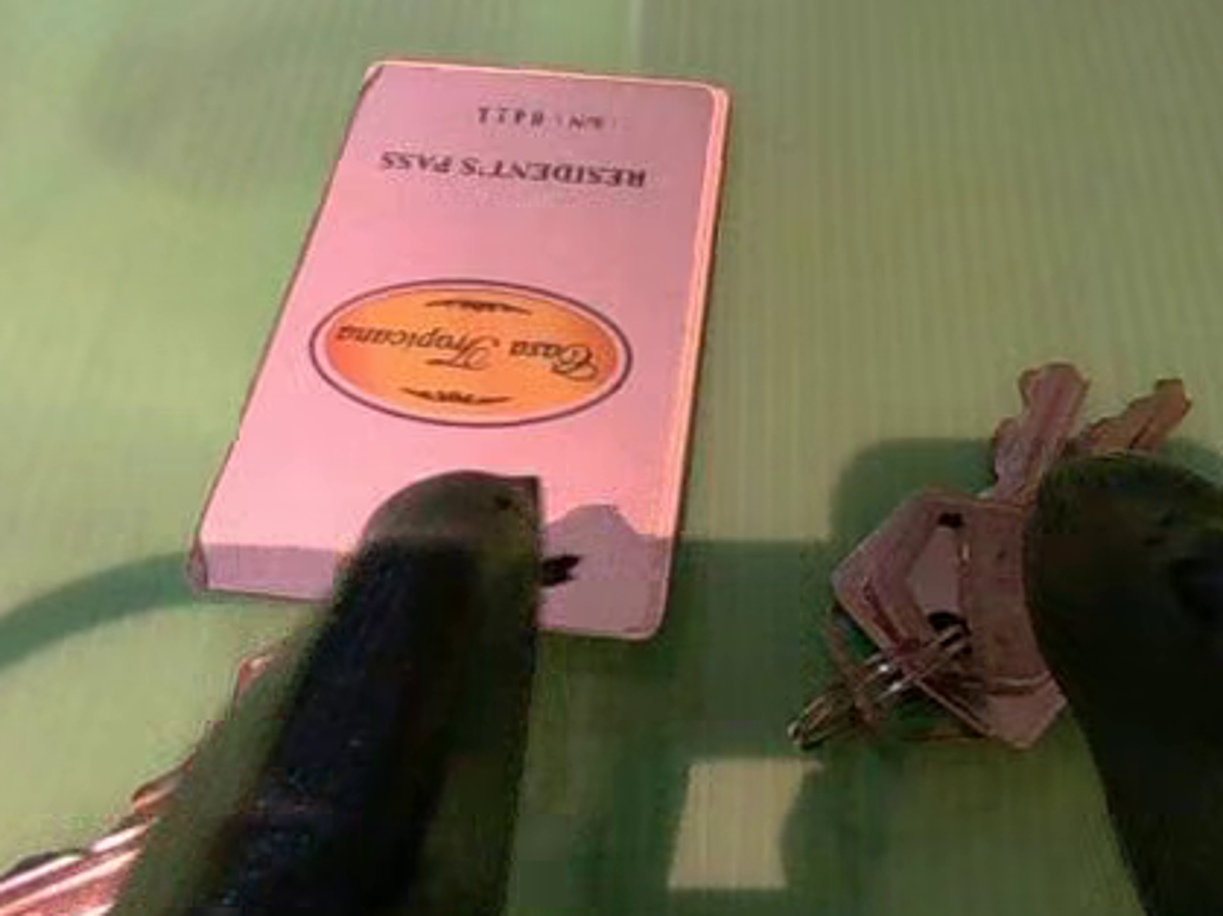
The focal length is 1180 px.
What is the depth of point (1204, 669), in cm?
7.4
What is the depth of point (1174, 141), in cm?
17.4
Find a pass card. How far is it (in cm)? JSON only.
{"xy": [485, 336], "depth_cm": 15.4}
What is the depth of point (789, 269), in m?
0.162
